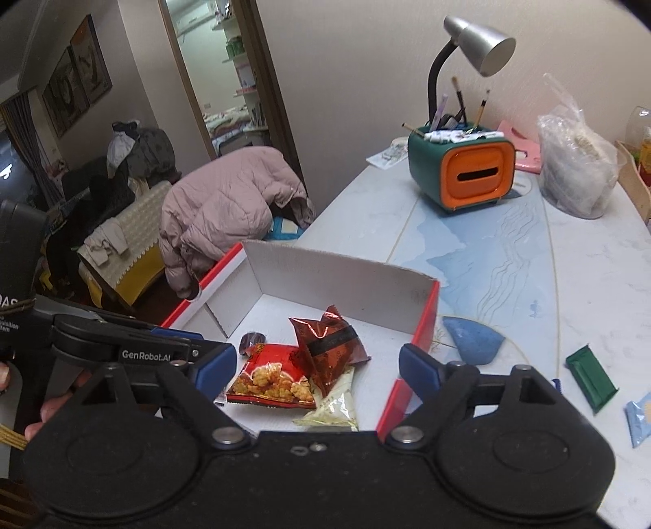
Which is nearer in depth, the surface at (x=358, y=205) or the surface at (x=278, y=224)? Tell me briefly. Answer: Pretty sure it's the surface at (x=358, y=205).
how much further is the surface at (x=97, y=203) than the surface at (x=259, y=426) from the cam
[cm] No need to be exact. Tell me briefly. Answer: Estimated 120 cm.
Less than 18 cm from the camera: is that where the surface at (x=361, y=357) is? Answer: no
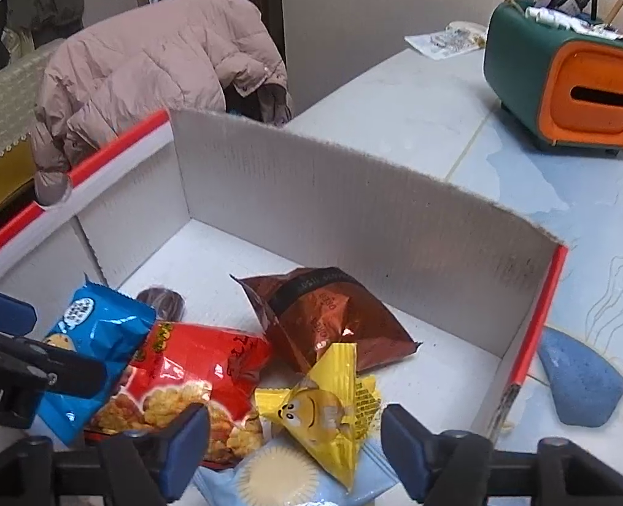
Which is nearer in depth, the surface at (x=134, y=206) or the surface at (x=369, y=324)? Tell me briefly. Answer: Pretty sure it's the surface at (x=369, y=324).
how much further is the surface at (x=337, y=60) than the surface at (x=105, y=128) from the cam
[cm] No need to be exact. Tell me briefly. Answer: Estimated 32 cm.
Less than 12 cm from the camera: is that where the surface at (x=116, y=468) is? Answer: yes
